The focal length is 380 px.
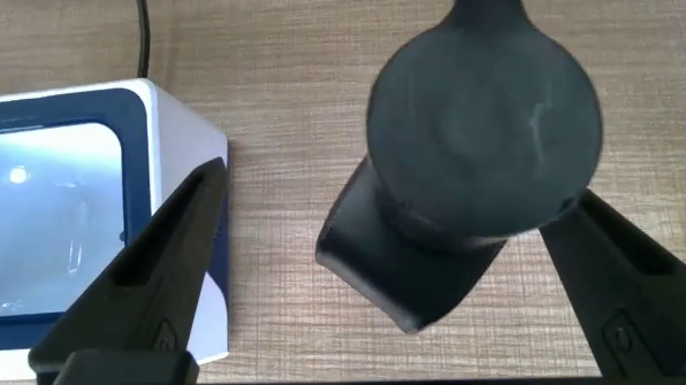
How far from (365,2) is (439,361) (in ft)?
0.652

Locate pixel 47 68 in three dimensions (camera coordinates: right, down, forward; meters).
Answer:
(-0.186, -0.078, 0.233)

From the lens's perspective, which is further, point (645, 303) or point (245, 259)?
point (245, 259)

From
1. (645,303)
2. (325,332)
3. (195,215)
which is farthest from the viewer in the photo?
(325,332)

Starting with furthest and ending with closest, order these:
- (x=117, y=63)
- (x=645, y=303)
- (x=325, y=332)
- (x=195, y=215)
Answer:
(x=117, y=63) → (x=325, y=332) → (x=195, y=215) → (x=645, y=303)

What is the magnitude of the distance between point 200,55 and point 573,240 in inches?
8.55

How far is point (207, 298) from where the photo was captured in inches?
6.48

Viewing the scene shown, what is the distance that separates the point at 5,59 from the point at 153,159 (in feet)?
0.633

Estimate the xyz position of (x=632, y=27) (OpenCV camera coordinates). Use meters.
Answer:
(0.152, -0.087, 0.195)

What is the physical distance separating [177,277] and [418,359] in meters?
0.129

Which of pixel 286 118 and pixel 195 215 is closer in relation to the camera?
pixel 195 215

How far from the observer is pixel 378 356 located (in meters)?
0.177

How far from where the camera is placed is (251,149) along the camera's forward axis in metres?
0.208

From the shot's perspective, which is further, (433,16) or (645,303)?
(433,16)

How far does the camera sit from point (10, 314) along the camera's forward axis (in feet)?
0.488

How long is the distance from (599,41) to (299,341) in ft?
0.715

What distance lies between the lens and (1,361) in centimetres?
14.0

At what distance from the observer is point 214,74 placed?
22.2 cm

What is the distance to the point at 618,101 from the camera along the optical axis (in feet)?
0.616

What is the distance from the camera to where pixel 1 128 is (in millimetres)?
142

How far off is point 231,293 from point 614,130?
0.208 meters

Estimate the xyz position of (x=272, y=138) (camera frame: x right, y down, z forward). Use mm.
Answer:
(-39, -30, 208)

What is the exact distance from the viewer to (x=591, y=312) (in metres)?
0.089
